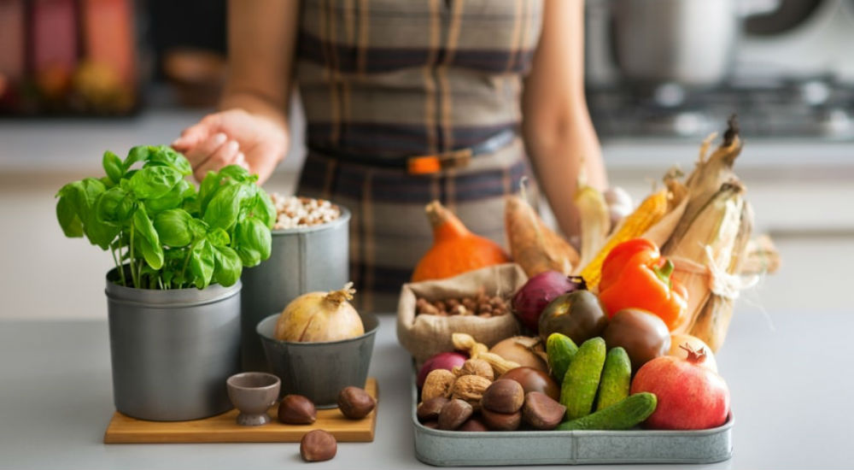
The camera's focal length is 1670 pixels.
need width of the vegetable pile located at (618, 311)
In metres, please.
0.28 m.

Report the longest visible dimension of the burlap sack. In metres, please.
0.14 m.

The corn cob located at (698, 241): how wide, in metres?
0.06 m.

how big is the nut pile located at (482, 402) lengthwise
In metres, please.
0.13 m.

